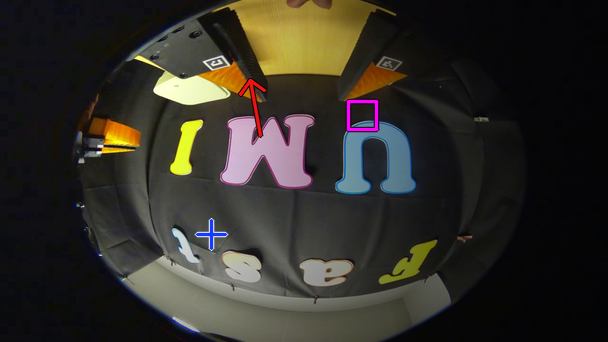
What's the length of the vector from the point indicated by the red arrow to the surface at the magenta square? Roughly 550 mm
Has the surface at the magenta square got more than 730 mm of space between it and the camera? No
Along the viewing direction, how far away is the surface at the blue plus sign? Roughly 549 mm
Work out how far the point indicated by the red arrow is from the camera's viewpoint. Roughly 84 mm
